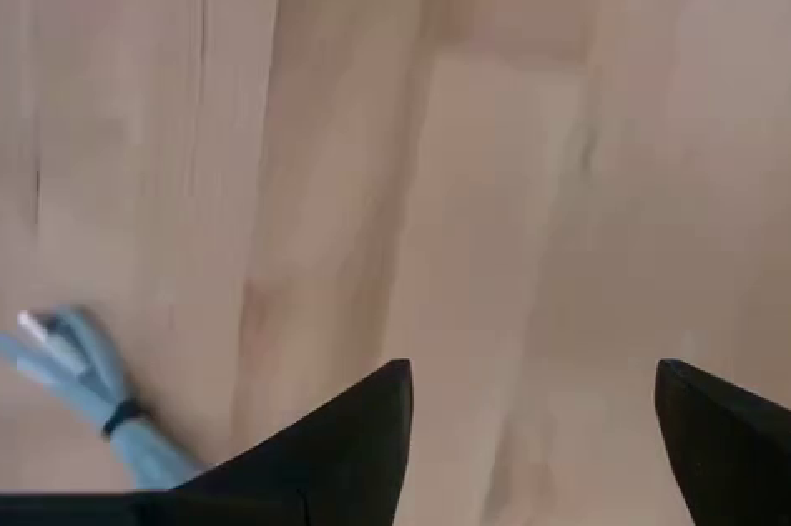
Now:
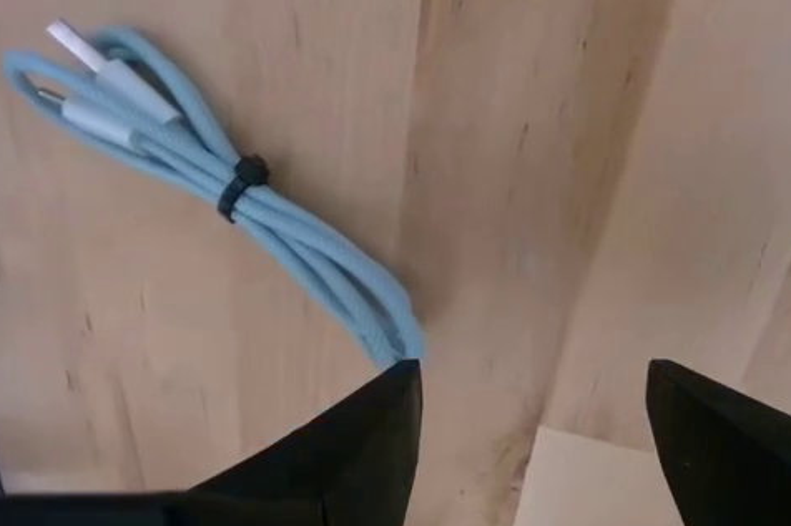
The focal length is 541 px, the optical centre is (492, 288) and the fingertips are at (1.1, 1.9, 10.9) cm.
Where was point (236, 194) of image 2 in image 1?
[115, 423]
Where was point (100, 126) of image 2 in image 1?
[38, 375]
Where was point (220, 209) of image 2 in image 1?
[103, 433]
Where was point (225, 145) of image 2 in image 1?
[117, 388]
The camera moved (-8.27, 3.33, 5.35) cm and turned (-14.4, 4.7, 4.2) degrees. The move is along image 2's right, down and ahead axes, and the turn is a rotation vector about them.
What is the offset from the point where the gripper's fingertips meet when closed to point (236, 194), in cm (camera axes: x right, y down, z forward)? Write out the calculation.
In image 1: (115, 423)
Lens distortion: small
Without the rotation = (115, 423) rotated by (14.4, -4.7, -4.2) degrees = (67, 318)
Parallax in x = 67 - 236 = -169 px
Pixels from centre = 67 - 492 = -425 px
Depth = (focal length * move right - pixels from centre * move ahead) / parallax = (541 * (-8.27) - (-425) * 5.35) / (-169) = (-4474.07 - (-2273.75)) / (-169) = -2200.32 / (-169) = 13.0 cm
Right of the camera = (x - centre x) * depth / focal length = (236 - 492) * 13.0 / 541 = -6.2 cm
Down from the camera = (y - centre y) * depth / focal length = (194 - 288) * 13.0 / 541 = -2.3 cm
From the fingertips = (right, down, depth) - fingertips = (-6.2, -2.3, 13.0) - (1.1, 1.9, 10.9) = (-7.3, -4.2, 2.1) cm
Between the fingers? no
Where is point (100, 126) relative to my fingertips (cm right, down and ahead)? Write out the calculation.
In image 1: (38, 375)
Lens distortion: small
Without the rotation = (38, 375) rotated by (14.4, -4.7, -4.2) degrees = (-31, 276)
Parallax in y = 276 - 126 = 150 px
Pixels from centre = 276 - 288 = -12 px
Depth = (focal length * move down - pixels from centre * move ahead) / parallax = (541 * 3.33 - (-12) * 5.35) / 150 = (1801.53 - (-64.2)) / 150 = 1865.73 / 150 = 12.4 cm
Right of the camera = (x - centre x) * depth / focal length = (100 - 492) * 12.4 / 541 = -9.0 cm
Down from the camera = (y - centre y) * depth / focal length = (126 - 288) * 12.4 / 541 = -3.7 cm
From the fingertips = (right, down, depth) - fingertips = (-9.0, -3.7, 12.4) - (1.1, 1.9, 10.9) = (-10.1, -5.6, 1.5) cm
Between the fingers? no
